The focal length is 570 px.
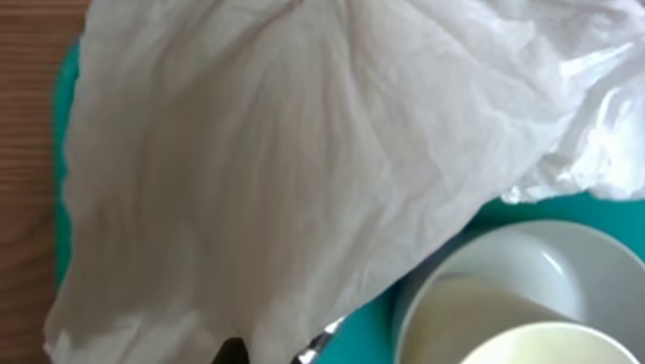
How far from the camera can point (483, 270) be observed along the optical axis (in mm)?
269

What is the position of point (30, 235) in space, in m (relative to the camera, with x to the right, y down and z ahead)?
(-0.138, 0.025, 0.254)

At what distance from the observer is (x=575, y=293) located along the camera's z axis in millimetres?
276

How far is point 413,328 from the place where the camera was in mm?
240

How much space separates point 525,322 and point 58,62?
0.219m

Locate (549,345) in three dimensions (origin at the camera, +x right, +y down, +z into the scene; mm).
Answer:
(78, 57, 207)

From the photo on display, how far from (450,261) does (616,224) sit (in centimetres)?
10.1

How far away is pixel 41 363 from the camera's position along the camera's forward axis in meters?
0.263

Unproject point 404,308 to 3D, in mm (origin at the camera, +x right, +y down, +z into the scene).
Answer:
(34, 54, 248)

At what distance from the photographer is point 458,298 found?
0.785 feet

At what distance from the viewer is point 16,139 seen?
24.7 centimetres

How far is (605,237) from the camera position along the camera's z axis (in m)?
0.245

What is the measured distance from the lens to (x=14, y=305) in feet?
0.844

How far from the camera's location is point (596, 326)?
10.83 inches

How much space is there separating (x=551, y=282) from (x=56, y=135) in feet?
0.769
